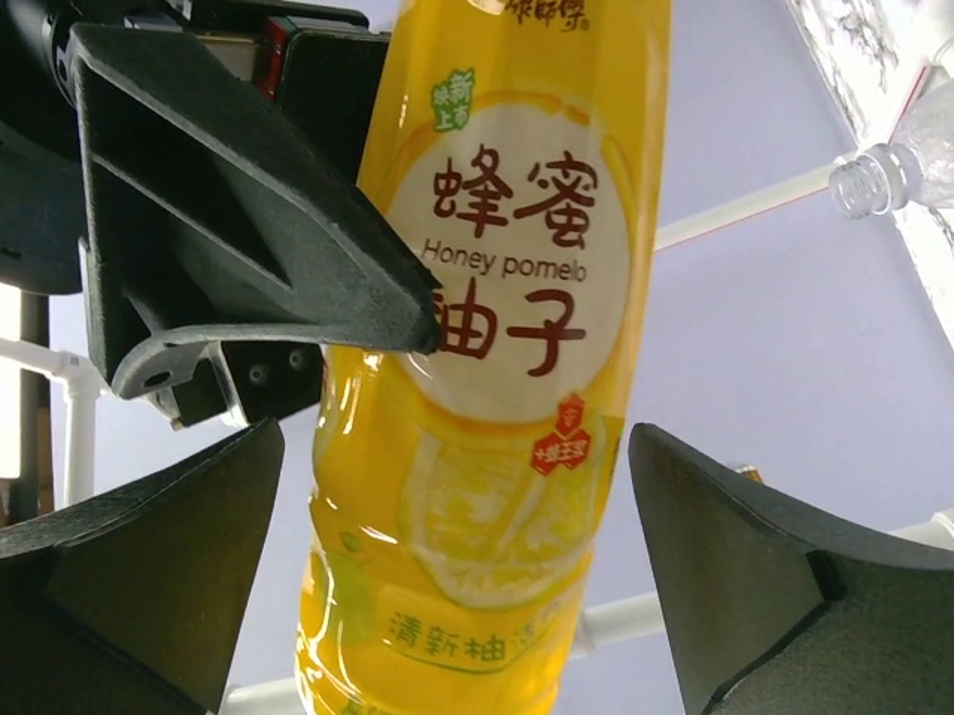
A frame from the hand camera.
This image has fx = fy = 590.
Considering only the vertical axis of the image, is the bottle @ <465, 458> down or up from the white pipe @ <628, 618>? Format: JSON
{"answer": "up"}
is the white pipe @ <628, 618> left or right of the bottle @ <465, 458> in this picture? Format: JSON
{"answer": "right"}
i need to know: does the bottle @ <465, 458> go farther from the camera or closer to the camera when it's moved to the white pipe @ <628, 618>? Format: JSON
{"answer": "farther"}
